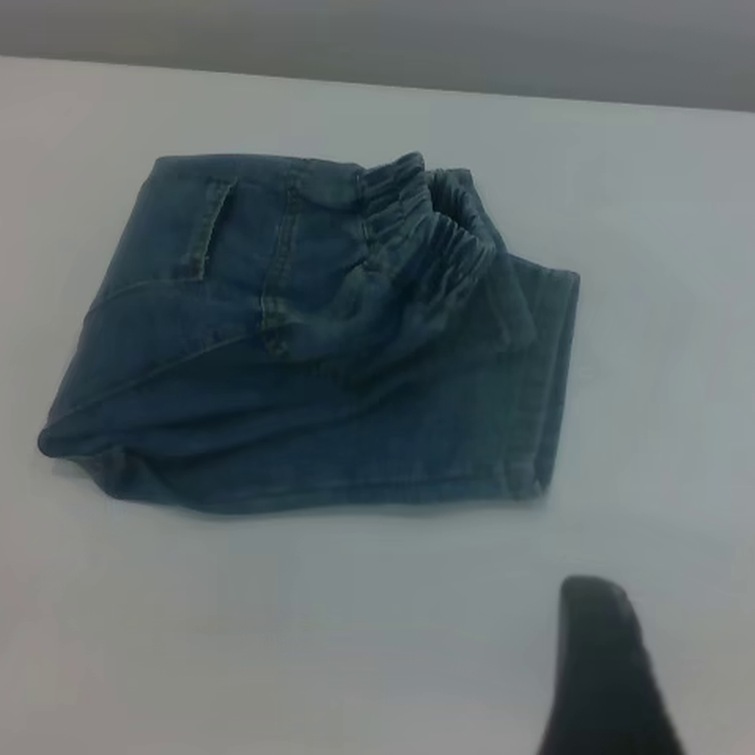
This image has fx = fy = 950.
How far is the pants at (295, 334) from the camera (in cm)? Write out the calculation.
Actual span ~ 28.6 cm
Opposite edges: (81, 334), (573, 334)
Span in pixels = 573 - 81 = 492 px
Distance from the camera = focal length * actual span / span in pixels = 950 * 28.6 / 492 = 55.2 cm
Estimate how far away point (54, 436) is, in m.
0.51
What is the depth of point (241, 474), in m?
0.52
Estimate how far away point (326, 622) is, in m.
0.47
